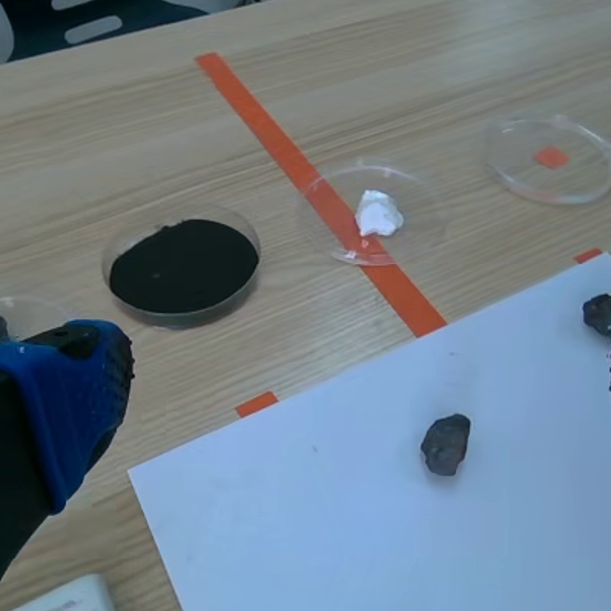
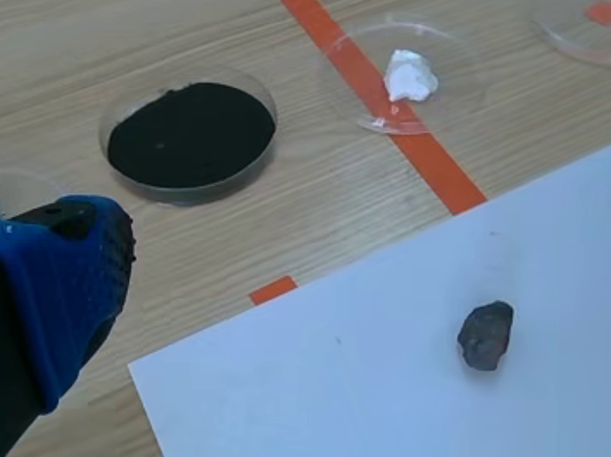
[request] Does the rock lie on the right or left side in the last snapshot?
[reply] right
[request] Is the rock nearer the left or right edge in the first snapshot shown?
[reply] right
